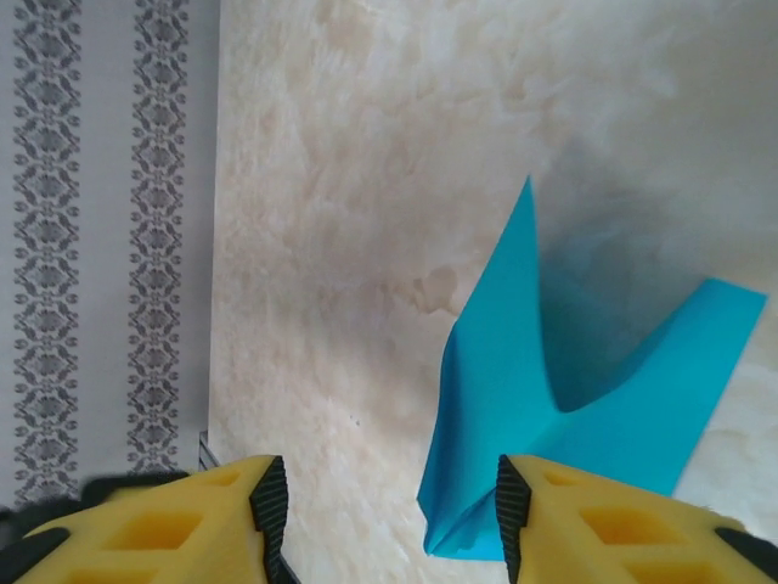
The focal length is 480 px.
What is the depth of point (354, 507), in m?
0.349
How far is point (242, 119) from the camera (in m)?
0.584
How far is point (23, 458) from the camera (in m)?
0.633
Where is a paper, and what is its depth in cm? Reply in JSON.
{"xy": [636, 434], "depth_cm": 16.9}
